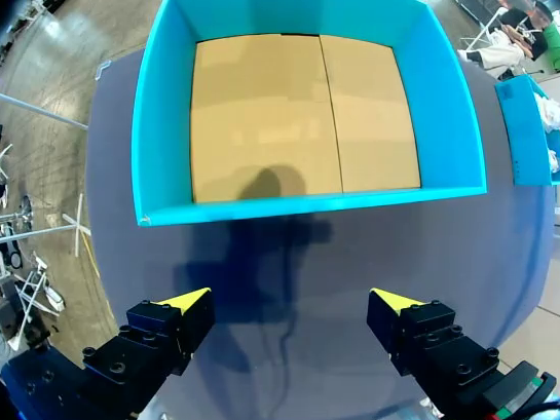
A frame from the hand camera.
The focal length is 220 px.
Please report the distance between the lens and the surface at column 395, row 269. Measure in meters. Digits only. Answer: 0.316
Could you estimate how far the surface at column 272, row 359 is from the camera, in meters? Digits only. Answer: 0.318
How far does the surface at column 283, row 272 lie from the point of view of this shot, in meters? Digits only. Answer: 0.307
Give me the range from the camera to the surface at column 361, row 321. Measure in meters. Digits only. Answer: 0.320
